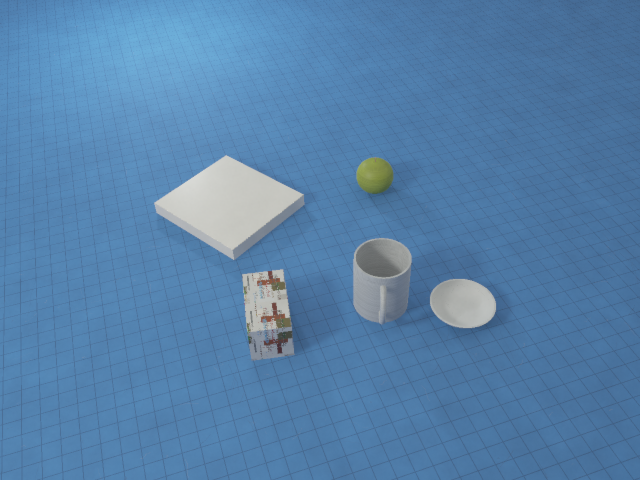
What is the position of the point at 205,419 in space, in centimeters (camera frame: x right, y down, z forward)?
(-16.4, 25.8, 95.7)

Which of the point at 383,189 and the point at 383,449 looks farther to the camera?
the point at 383,189

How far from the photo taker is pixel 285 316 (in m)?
1.00

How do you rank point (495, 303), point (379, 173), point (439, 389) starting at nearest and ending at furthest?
point (439, 389), point (495, 303), point (379, 173)

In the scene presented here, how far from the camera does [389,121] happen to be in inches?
59.18

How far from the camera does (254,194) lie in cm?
128.5

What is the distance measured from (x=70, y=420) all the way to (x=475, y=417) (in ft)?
1.91

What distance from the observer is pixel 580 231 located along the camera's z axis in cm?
122.2

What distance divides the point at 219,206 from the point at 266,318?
13.28 inches

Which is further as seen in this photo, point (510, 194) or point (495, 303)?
point (510, 194)

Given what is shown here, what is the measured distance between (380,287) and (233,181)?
0.44 m

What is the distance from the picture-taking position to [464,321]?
107.0 cm

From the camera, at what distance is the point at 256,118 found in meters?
1.53

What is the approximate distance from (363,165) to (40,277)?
0.62 meters

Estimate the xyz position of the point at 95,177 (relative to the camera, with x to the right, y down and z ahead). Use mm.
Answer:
(-466, -130, 1382)

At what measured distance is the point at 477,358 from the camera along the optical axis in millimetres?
1021

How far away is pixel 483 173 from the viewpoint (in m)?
1.35
